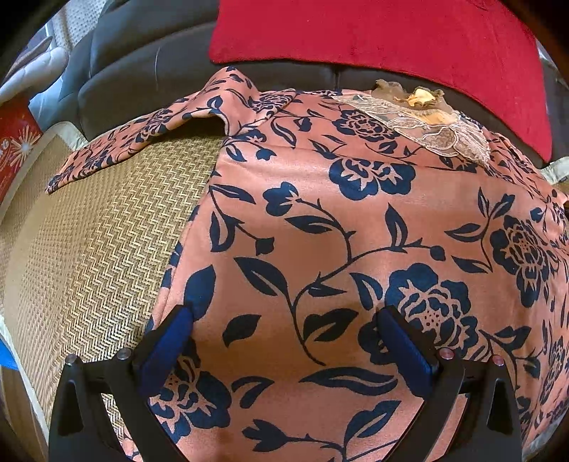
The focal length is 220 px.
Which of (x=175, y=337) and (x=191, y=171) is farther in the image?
(x=191, y=171)

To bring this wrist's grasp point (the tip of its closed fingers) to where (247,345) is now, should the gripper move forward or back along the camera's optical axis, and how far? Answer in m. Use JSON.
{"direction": "back", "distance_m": 0.032}

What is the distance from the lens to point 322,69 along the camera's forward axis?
0.885 feet

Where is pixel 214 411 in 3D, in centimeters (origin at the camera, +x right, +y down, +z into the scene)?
(-3.5, 8.6, 8.0)

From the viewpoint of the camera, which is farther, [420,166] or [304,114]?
[304,114]

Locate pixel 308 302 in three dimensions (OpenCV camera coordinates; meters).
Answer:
(0.013, 0.032, 0.108)

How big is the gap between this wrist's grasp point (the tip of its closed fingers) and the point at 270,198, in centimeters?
6.3

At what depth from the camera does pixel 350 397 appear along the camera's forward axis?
0.08 m

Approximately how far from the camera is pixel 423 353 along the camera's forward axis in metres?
0.06

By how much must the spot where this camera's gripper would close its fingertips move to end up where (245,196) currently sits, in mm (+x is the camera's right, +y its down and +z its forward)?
(-25, -64, 10)

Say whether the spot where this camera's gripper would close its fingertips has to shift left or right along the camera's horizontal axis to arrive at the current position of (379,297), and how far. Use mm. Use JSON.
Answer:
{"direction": "right", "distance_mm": 52}

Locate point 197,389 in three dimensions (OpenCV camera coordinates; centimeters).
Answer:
(-4.4, 7.6, 8.6)

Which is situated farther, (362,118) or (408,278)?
(362,118)

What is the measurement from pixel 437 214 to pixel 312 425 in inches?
5.70

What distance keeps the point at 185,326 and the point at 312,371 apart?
0.07m

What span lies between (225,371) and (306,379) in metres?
0.04

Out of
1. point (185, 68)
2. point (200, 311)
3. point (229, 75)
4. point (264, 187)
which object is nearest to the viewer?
point (200, 311)

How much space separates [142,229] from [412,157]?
232mm

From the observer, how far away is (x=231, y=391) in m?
0.09

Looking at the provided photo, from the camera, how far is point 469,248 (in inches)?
4.04

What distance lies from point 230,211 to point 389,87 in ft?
1.07

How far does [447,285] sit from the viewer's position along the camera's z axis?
3.89 inches

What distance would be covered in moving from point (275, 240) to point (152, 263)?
81 mm

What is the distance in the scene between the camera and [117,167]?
0.582 feet

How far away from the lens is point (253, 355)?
0.315 ft

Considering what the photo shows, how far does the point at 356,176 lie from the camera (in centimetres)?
13.5

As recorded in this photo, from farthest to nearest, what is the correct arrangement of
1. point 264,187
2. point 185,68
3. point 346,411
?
point 185,68 > point 264,187 > point 346,411
